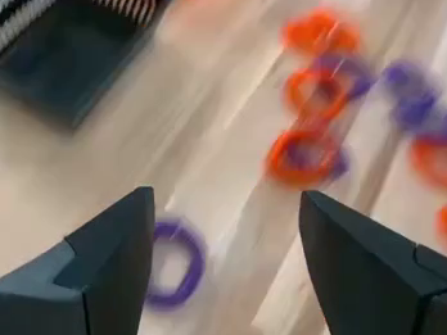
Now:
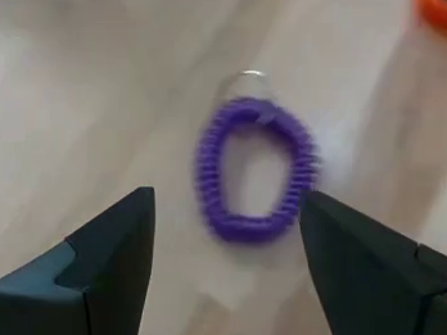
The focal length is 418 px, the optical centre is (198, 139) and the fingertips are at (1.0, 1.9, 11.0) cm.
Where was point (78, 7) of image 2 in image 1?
[65, 153]
